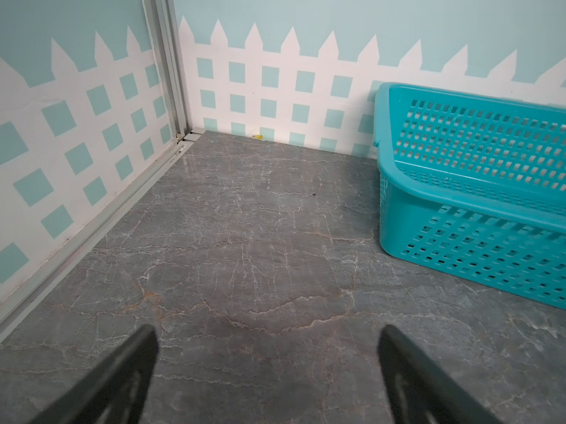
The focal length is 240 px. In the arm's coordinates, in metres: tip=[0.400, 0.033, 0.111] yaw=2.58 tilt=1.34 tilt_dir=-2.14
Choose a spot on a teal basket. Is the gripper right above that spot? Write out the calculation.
Teal basket: at (492, 166)
Going straight down, the gripper lands at: (257, 410)
Gap right in the image ≈ 0.342 m
Gap up in the image ≈ 0.261 m
Image right, in the arm's axes = (cos(yaw), sin(yaw)) = (cos(2.58), sin(2.58)) = (-0.846, 0.533)
Image up, in the arm's axes = (-sin(yaw), cos(yaw)) = (-0.533, -0.846)
Move = gap right × image right + gap up × image up = 0.342 × (-0.846, 0.533) + 0.261 × (-0.533, -0.846) = (-0.428, -0.039) m
Target = tip + move = (0.400, 0.033) + (-0.428, -0.039) = (-0.028, -0.006) m
Length of the move = √((-0.428)² + (-0.039)²) = 0.430 m
Lined up (within 0.02 m)? 0.430 ≥ 0.02, so no
